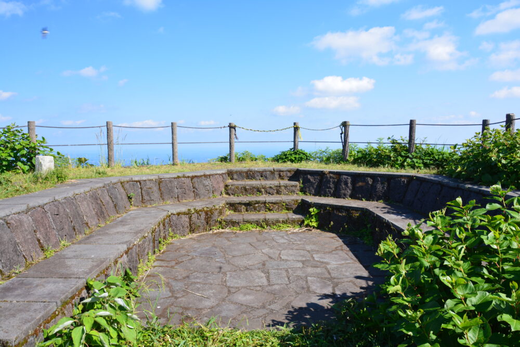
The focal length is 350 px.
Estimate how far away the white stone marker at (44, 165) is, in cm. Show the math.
Opposite edges: (35, 164), (54, 164)
Real span parallel to the image plane ~ 30.0 cm
Apparent span = 54 - 35 = 19 px
Distance from the camera = focal length * real span / apparent span = 350 * 30.0 / 19 = 552.6 cm
